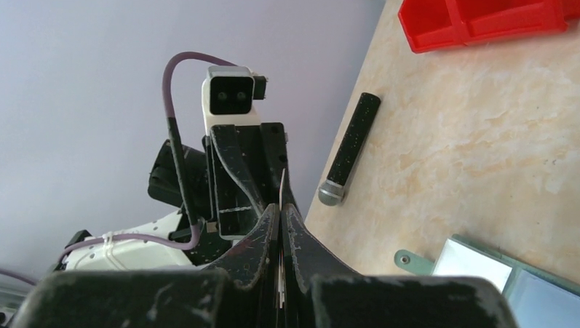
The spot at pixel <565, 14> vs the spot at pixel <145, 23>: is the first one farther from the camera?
No.
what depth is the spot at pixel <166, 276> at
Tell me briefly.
3.3 cm or so.
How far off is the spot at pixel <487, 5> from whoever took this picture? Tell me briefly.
I'd estimate 36.7 cm.
